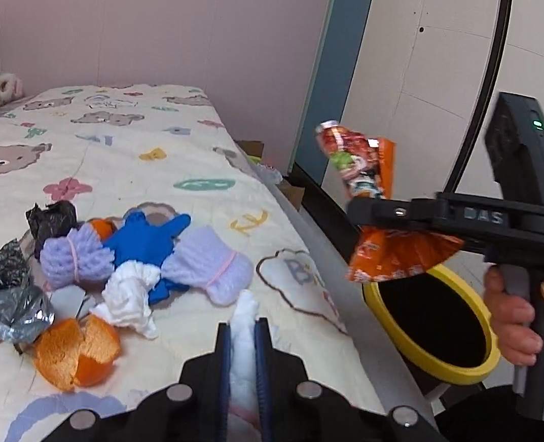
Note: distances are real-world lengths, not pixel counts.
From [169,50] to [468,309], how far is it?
1701 mm

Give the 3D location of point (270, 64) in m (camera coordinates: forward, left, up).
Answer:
(1.656, -0.011, 0.917)

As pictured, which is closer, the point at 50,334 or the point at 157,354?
the point at 50,334

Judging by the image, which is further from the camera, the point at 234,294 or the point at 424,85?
the point at 424,85

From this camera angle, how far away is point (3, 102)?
1.011 meters

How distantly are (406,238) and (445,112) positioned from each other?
1.000 m

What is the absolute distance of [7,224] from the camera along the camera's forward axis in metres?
0.315

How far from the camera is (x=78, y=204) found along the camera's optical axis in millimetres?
388

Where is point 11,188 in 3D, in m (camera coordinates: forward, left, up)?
(0.393, 0.437, 0.070)

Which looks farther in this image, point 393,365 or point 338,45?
point 338,45

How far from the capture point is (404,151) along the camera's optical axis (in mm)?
1146

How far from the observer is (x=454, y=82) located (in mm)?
885

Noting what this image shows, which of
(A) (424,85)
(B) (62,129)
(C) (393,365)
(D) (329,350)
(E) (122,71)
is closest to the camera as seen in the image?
(D) (329,350)

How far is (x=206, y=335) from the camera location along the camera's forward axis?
10.00 inches

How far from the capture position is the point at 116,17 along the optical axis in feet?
4.023

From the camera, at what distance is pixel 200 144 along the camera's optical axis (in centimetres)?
70.1

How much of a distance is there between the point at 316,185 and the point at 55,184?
1.477 meters

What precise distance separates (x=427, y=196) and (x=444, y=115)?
0.305m

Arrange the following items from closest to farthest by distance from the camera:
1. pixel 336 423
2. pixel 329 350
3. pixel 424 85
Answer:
pixel 336 423
pixel 329 350
pixel 424 85

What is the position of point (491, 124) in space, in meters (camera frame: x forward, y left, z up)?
(0.202, -0.182, 0.084)

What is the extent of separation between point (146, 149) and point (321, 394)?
64.6cm

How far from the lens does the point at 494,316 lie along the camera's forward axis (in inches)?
6.75

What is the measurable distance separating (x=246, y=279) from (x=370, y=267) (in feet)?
0.437
